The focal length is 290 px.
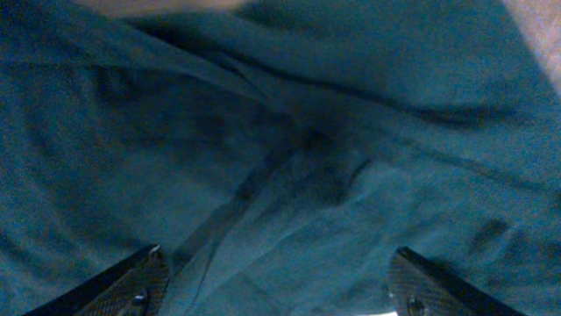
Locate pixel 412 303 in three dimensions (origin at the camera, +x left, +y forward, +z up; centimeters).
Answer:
(-3.9, 8.2, -4.3)

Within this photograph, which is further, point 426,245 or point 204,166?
point 204,166

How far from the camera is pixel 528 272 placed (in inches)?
4.81

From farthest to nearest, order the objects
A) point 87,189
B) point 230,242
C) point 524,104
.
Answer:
point 87,189
point 230,242
point 524,104

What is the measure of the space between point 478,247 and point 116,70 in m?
0.213

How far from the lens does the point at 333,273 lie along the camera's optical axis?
147mm

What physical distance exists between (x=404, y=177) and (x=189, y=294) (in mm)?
135

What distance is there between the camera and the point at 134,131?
0.555 feet

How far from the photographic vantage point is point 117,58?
167 millimetres

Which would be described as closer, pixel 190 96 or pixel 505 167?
pixel 505 167

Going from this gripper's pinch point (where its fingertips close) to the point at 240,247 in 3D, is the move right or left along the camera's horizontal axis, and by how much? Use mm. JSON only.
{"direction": "left", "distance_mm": 20}

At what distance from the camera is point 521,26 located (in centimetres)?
11.5

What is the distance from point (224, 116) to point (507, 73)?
131 millimetres

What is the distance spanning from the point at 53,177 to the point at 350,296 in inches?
7.97

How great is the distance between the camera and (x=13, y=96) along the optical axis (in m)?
0.195

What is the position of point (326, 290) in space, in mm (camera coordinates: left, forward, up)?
(-25, 148, -70)

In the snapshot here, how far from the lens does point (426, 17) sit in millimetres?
119

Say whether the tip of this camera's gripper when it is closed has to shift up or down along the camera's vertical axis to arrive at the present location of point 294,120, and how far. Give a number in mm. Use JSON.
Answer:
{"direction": "up", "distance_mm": 54}

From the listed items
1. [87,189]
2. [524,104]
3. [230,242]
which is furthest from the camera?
[87,189]

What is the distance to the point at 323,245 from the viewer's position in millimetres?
145

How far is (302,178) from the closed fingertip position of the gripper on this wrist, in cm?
5.5

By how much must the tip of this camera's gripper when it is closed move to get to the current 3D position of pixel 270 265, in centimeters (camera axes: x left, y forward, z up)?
(0.4, 5.9, -2.4)

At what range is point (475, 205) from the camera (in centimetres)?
12.3

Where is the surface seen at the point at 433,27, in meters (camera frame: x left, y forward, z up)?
(-0.065, 0.118, 0.054)

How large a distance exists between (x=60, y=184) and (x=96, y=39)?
98mm

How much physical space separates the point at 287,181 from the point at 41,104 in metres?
0.176
